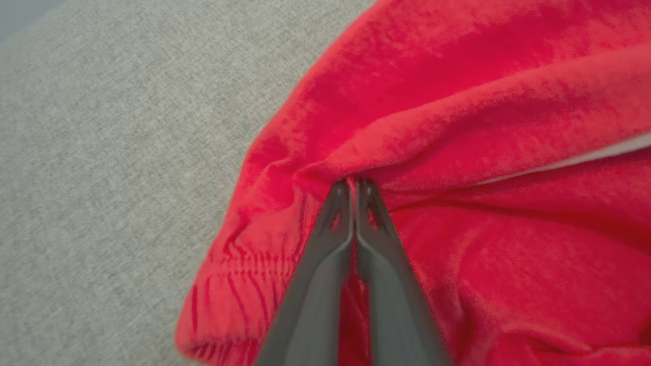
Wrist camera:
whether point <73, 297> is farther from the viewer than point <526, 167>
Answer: yes
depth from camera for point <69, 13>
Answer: 19.9 centimetres
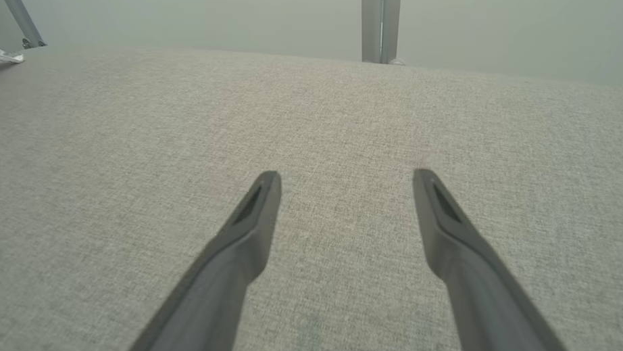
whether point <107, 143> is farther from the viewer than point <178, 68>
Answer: no
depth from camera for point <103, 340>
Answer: 15.7 centimetres
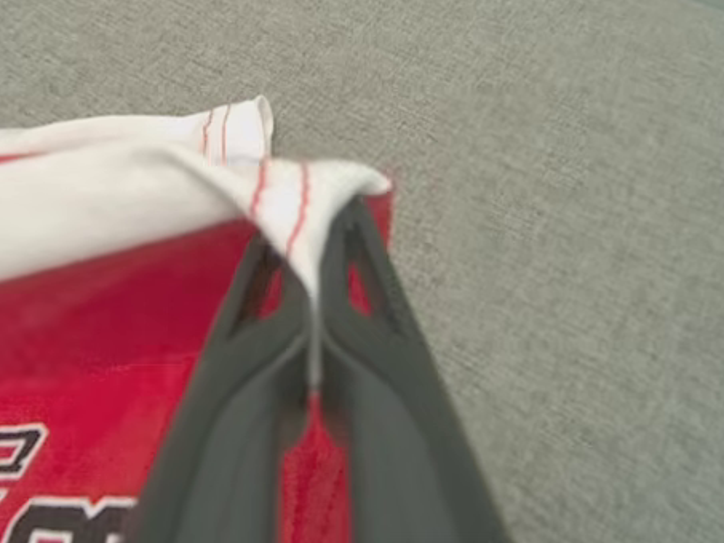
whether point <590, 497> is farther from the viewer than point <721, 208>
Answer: no
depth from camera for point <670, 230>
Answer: 21.1 centimetres
